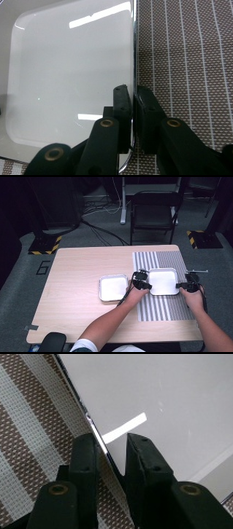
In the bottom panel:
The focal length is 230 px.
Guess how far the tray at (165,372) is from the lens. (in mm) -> Approximately 135 millimetres.
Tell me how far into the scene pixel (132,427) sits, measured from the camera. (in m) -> Approximately 0.117 metres.
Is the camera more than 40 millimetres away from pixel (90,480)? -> Yes.
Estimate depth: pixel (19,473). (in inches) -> Approximately 4.1 inches.
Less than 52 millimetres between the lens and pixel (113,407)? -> No.
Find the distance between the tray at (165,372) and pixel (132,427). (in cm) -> Approximately 4.2 centimetres.
